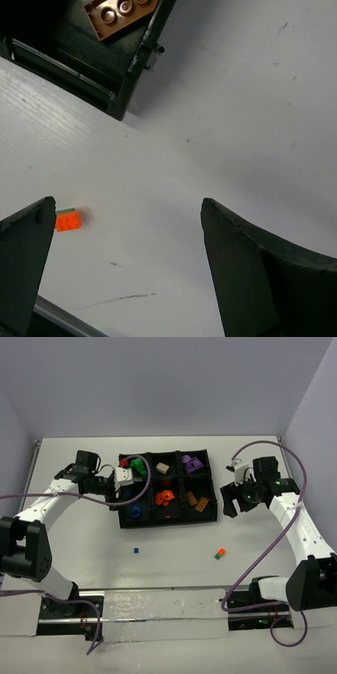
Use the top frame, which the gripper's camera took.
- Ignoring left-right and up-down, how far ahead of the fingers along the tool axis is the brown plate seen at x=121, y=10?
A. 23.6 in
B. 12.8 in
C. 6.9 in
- C
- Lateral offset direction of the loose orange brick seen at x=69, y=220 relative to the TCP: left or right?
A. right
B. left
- B
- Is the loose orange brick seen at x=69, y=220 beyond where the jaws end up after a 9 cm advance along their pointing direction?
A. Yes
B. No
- B
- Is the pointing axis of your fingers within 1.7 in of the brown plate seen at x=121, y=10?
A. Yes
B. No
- A
